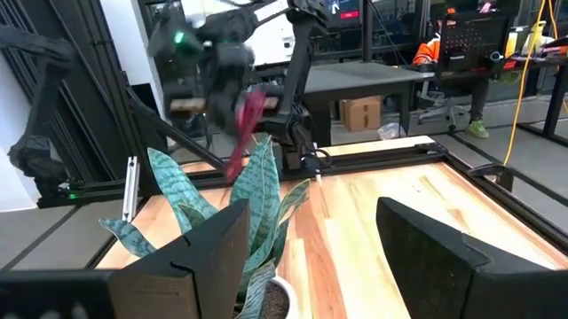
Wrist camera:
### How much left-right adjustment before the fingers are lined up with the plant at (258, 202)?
left: 0.040 meters

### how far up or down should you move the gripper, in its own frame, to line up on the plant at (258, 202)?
down: 0.074 meters

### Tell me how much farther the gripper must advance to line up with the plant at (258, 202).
0.138 meters

